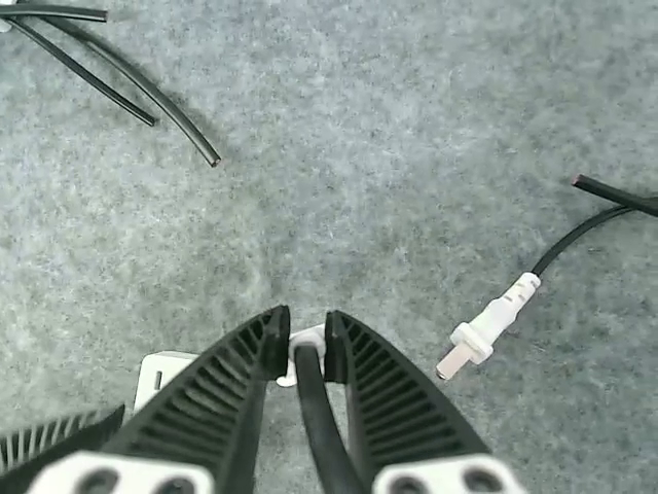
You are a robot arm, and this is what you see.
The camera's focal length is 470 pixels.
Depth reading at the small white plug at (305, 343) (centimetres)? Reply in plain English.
It's 12.4 cm away.
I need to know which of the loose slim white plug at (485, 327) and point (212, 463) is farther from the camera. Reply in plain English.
the loose slim white plug at (485, 327)
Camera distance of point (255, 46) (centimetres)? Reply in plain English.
The depth is 21.3 cm.
